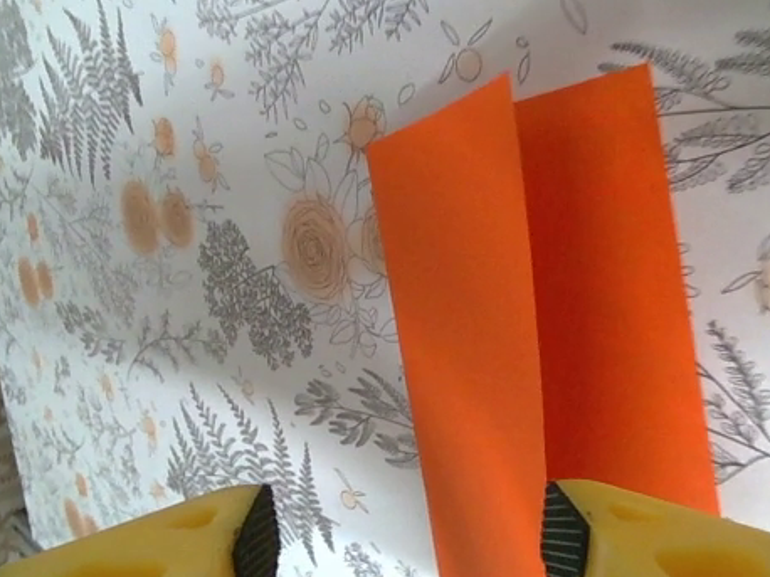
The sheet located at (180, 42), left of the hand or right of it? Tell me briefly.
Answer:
Left!
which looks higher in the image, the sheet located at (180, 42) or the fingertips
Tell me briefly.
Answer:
In the image, the sheet located at (180, 42) appears higher than the fingertips.
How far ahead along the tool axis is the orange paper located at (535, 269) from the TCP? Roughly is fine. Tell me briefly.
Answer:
Close to 96 mm.
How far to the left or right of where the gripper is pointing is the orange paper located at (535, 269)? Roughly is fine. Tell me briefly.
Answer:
That's 37 mm right.
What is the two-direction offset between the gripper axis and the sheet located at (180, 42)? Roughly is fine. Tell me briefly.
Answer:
It's 99 mm left and 37 mm up.
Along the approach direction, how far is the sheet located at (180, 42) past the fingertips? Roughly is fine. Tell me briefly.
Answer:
I'd say 237 mm.
